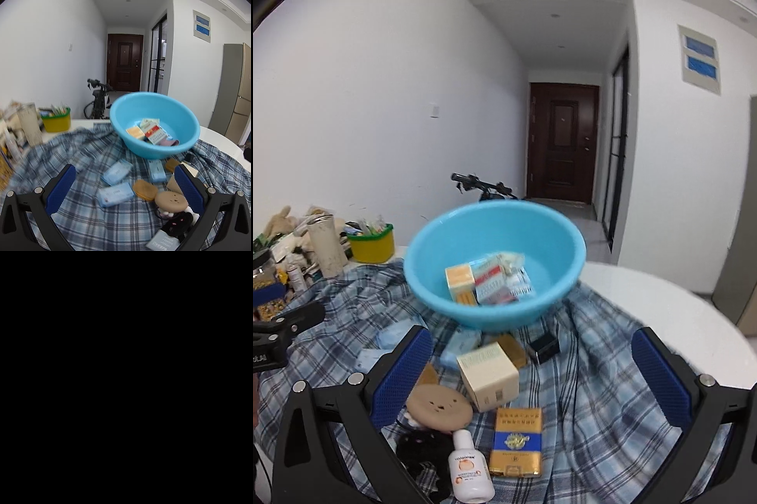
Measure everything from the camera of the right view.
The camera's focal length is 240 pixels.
The black cube at (545, 349) is approximately 5.0 centimeters in width.
Checking the black cube at (545, 349) against the blue plaid cloth at (593, 388), the one with less depth is the blue plaid cloth.
From the viewpoint of this photo, the cream box at (488, 374) is 24.8 centimeters away.
Between the steel tumbler at (326, 246) and the tan compact at (440, 407), the one closer to the camera is the tan compact.
